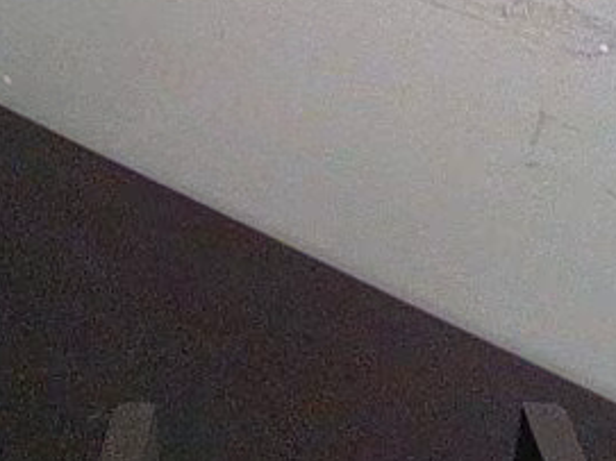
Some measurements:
Any idea how far the spot at pixel [405, 330] is from the spot at pixel [521, 291]?
A: 6 cm
B: 4 cm
Answer: A
Estimate how far from the lens the spot at pixel [444, 53] is.
A: 25 cm
B: 39 cm
Answer: B
depth from camera for the spot at pixel [342, 396]
A: 19 cm
B: 37 cm
Answer: B
Please determine whether the spot at pixel [521, 291] is closer to the camera than the spot at pixel [269, 355].
A: Yes
B: No
Answer: B
